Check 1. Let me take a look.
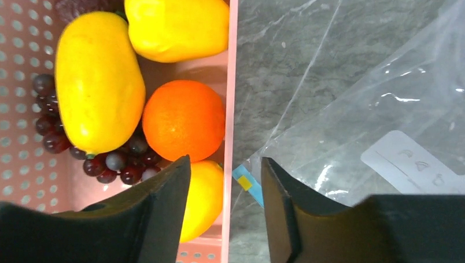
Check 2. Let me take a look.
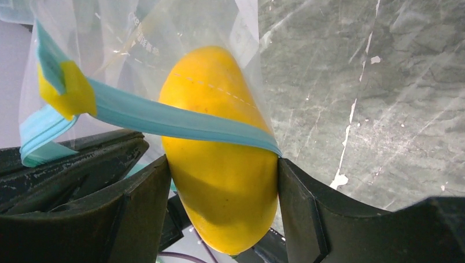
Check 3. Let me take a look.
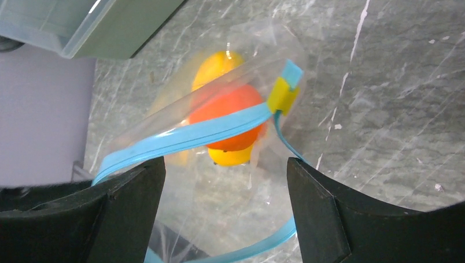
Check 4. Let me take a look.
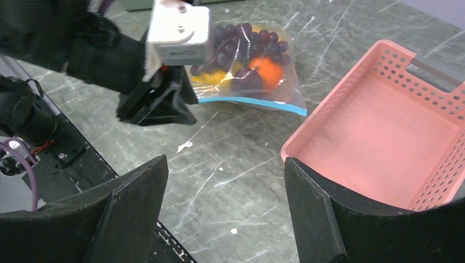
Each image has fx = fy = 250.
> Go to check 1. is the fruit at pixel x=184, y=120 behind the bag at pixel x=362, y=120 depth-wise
Nope.
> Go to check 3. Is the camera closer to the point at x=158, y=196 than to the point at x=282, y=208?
Yep.
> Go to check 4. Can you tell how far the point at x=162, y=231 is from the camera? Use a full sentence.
Looking through the camera, the point at x=162, y=231 is about 41.5 cm away.
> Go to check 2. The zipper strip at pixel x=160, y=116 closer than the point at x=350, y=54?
Yep.
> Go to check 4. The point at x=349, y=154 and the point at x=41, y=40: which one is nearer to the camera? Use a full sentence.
Between the point at x=349, y=154 and the point at x=41, y=40, the lens is nearest to the point at x=41, y=40.
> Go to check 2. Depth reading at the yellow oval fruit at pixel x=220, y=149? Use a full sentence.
The yellow oval fruit at pixel x=220, y=149 is at a depth of 11.8 cm.
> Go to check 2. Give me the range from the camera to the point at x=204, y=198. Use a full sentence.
The point at x=204, y=198 lies at roughly 12.8 cm from the camera.
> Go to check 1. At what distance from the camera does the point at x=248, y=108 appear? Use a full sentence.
The estimated depth of the point at x=248, y=108 from the camera is 26.7 cm.
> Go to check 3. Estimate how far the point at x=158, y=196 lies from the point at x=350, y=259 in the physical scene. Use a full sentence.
The Euclidean distance from the point at x=350, y=259 to the point at x=158, y=196 measures 10.2 cm.
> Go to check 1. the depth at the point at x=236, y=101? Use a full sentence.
The point at x=236, y=101 has a depth from the camera of 26.8 cm.
